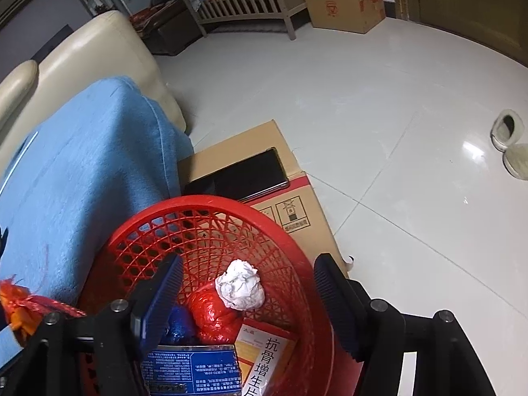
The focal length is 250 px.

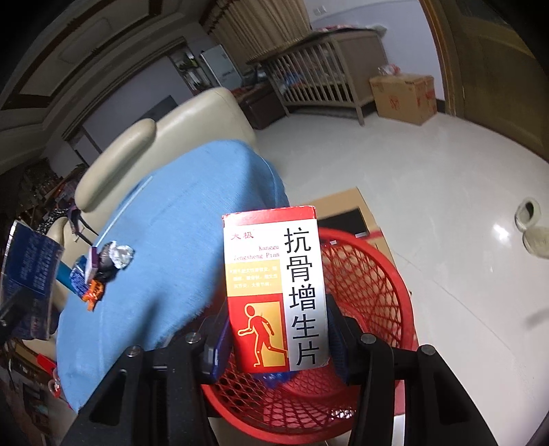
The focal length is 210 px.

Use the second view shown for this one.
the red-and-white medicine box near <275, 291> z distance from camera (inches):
3.8
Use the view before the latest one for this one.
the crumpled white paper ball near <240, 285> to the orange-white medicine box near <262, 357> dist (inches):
3.1
